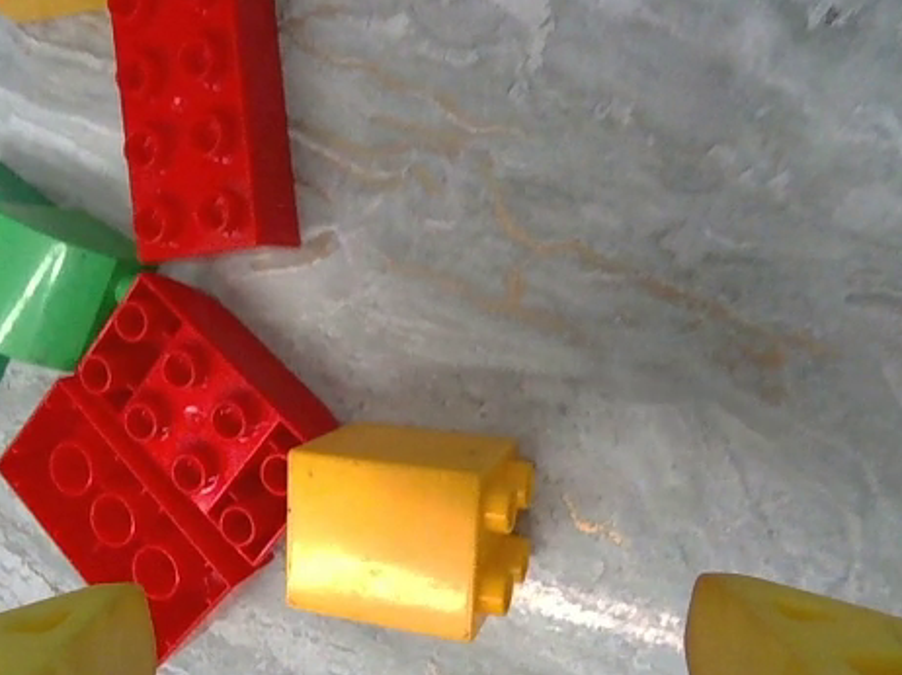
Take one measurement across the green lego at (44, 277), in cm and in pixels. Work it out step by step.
Real span ≈ 3.8 cm
Opposite edges: (15, 357), (70, 209)
Span in pixels = √((70 - 15)² + (357 - 209)²) = 158 px
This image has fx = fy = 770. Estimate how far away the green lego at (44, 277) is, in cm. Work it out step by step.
Depth = focal length × real span / span in pixels = 770 × 3.8 / 158 = 18.5 cm
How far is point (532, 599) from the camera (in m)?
0.17
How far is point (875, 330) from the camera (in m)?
0.14
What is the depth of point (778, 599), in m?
0.08
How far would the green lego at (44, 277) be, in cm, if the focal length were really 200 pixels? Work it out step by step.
Depth = focal length × real span / span in pixels = 200 × 3.8 / 158 = 4.8 cm
